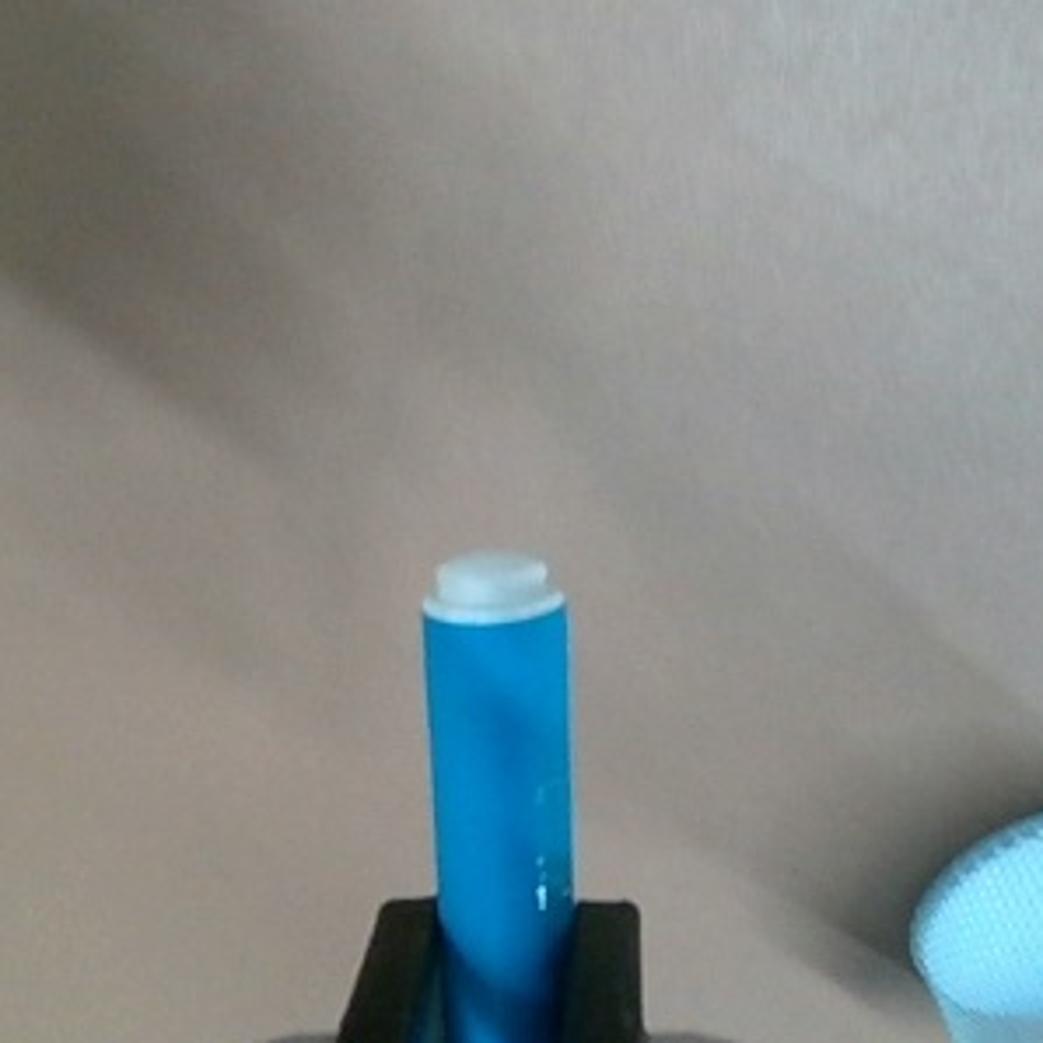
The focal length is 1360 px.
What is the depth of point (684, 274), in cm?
24.5
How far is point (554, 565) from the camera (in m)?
0.276
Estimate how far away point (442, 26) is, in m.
0.217
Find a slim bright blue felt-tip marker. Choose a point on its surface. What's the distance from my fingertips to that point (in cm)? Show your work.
Where the fingertips would meet: pixel (507, 974), depth ≈ 16.4 cm
Slim bright blue felt-tip marker: pixel (498, 659), depth ≈ 13.6 cm
Forward = object depth − fingertip depth = 13.6 − 16.4 = -2.8 cm
Right of the fingertips ≈ 0.1 cm
Down from the fingertips ≈ -4.2 cm
Total distance = √(forward² + right² + down²) = √((-2.8)² + 0.1² + (-4.2)²) = 5.0 cm
